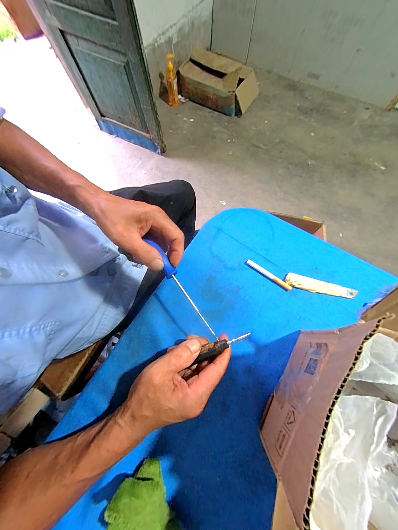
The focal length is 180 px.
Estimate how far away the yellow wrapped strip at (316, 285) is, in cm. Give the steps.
Endpoints: (284, 278), (355, 296)
Real span ~ 12.4 cm
Span in the image = sqrt((355 - 284)**2 + (296 - 278)**2) = 73 px
Depth = focal length * real span / span in the image = 180 * 12.4 / 73 = 30.6 cm
